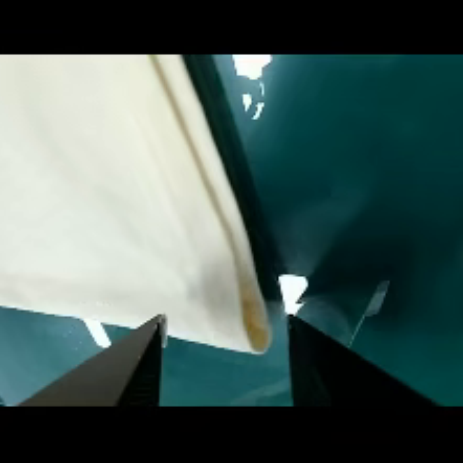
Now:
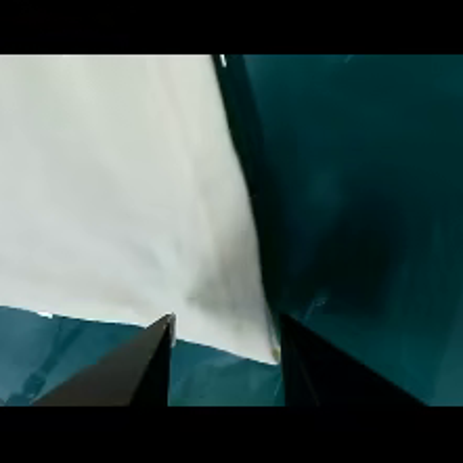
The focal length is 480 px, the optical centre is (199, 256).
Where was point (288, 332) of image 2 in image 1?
on the gripper
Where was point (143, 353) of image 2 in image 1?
on the gripper
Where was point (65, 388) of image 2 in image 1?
on the gripper
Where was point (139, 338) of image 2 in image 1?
on the gripper
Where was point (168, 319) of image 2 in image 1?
on the gripper
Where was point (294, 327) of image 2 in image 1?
on the gripper
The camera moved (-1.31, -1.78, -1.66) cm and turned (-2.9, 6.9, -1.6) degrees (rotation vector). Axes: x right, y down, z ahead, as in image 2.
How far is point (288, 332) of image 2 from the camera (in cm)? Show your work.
In image 1: it moves with the camera, so can't triangulate
Estimated depth ≈ 14.9 cm
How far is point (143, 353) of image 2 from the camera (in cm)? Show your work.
In image 1: it moves with the camera, so can't triangulate
Estimated depth ≈ 13.5 cm
